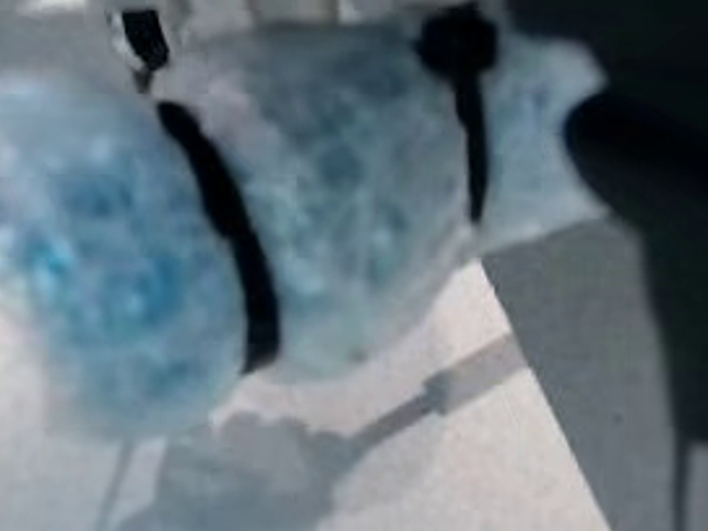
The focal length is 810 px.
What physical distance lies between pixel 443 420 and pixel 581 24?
380mm

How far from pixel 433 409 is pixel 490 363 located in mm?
46

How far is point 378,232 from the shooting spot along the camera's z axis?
0.589 feet

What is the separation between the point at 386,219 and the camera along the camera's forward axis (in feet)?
0.591

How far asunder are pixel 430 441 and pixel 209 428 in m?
0.123

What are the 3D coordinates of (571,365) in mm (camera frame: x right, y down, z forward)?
(132, 60, 486)

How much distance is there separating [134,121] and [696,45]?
120mm

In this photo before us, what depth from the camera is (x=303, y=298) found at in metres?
0.175

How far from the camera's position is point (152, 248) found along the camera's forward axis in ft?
0.528

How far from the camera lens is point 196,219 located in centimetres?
16.7

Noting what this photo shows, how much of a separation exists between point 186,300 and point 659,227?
0.100m

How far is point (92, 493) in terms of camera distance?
37.4cm

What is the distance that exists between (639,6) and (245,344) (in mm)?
114

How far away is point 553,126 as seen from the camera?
0.193 meters

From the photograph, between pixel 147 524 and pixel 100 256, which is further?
pixel 147 524

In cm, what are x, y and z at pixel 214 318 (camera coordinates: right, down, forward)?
(-2.8, 1.1, 16.6)

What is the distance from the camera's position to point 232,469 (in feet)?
1.311

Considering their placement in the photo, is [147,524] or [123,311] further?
[147,524]

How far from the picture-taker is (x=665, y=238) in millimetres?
88

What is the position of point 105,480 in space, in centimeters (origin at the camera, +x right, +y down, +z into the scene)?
(-11.8, 10.1, 37.8)
